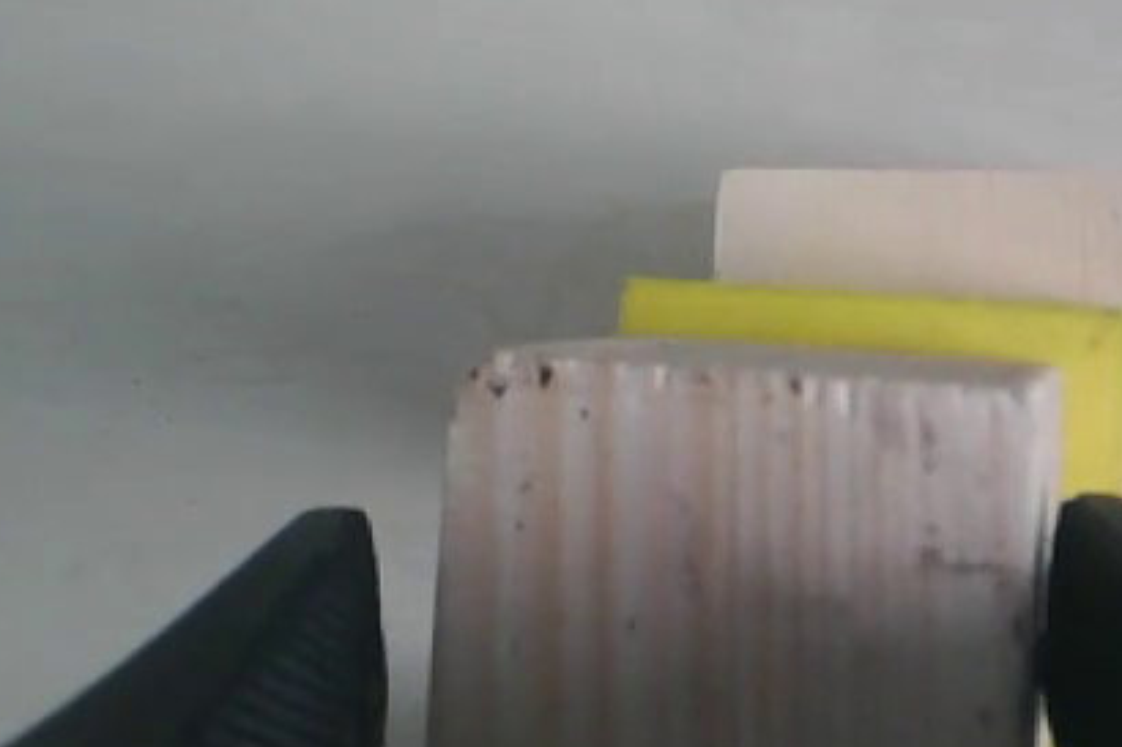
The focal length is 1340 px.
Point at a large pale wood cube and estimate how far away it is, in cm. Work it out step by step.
Location: (734, 701)
Endpoints: (437, 630), (1030, 669)
Apparent size = √((1030 − 437)² + (669 − 630)²) = 594 px
Physical size ≈ 4.5 cm
Distance = focal length × physical size / apparent size = 1340 × 4.5 / 594 = 10.2 cm
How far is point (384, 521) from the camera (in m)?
0.34
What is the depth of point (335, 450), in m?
0.34
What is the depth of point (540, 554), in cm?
10.6
